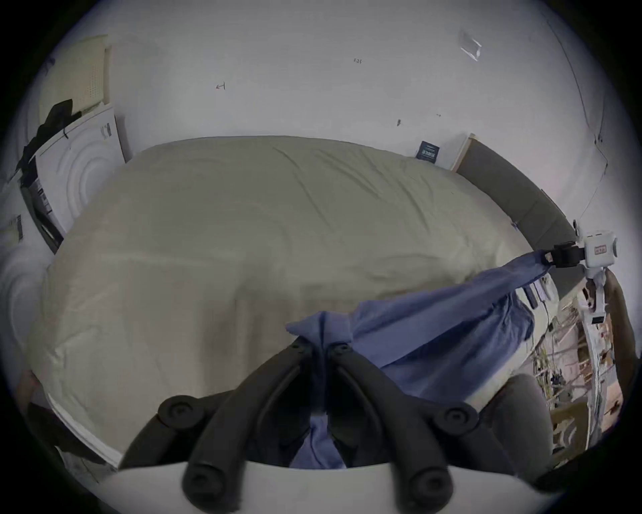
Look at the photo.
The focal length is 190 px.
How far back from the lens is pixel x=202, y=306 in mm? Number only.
231
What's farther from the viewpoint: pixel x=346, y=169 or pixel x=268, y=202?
pixel x=346, y=169
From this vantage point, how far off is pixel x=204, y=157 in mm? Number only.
528
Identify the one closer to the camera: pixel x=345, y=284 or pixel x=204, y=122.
pixel x=345, y=284
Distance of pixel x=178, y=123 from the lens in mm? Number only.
631
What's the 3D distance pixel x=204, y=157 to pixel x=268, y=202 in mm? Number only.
396
